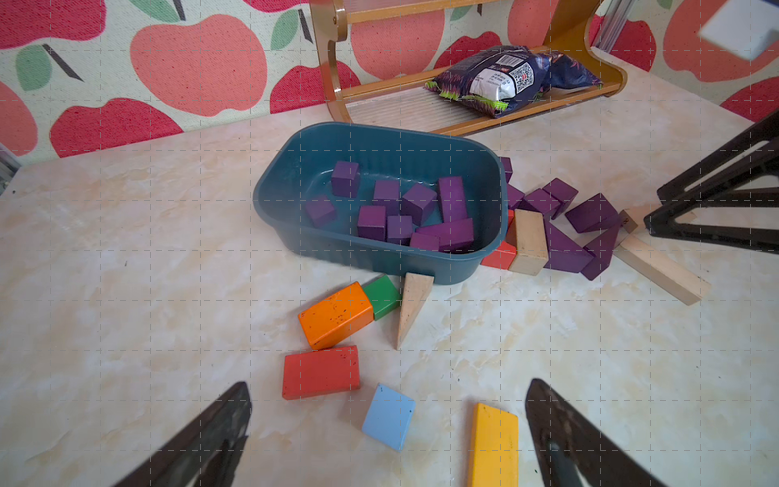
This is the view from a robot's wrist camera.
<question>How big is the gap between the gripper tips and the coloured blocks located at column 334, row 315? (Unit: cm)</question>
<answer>14.2</answer>
